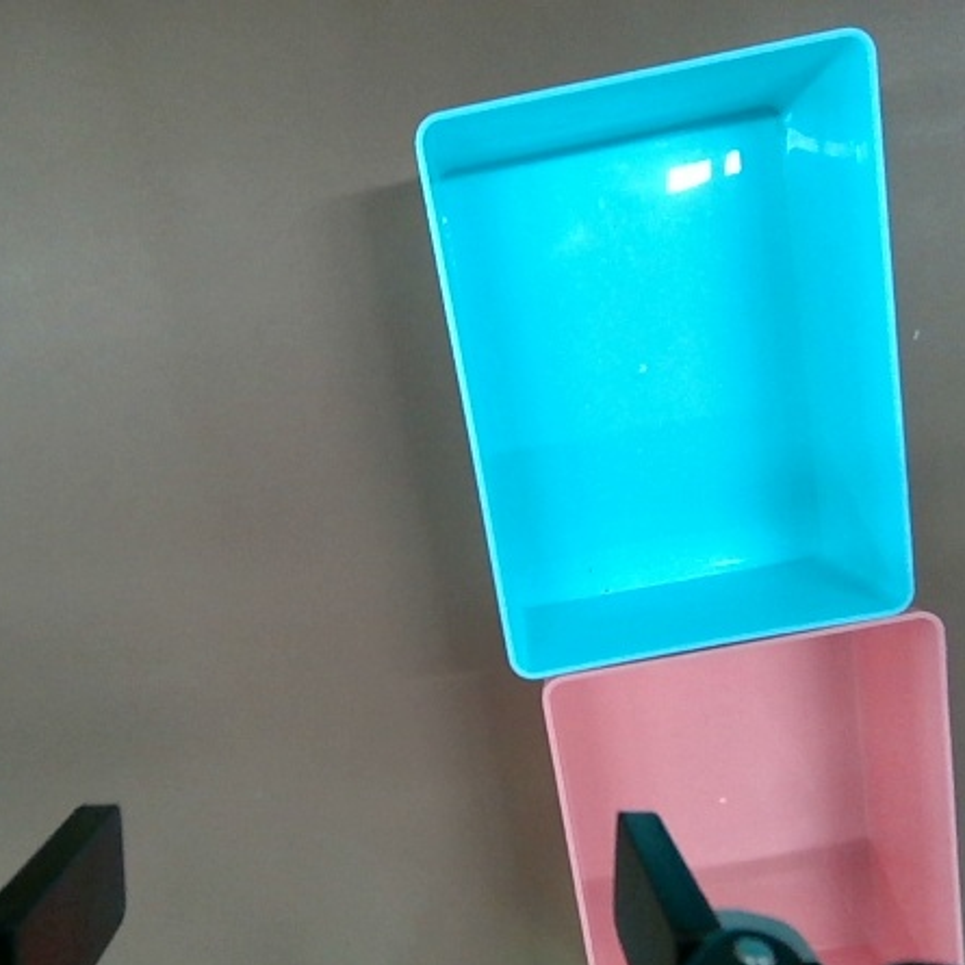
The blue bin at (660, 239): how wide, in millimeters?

256 millimeters

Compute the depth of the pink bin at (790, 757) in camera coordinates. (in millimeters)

614 millimeters

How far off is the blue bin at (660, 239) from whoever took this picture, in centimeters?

53.8 centimeters

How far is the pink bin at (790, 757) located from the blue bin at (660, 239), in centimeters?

38.1 centimeters

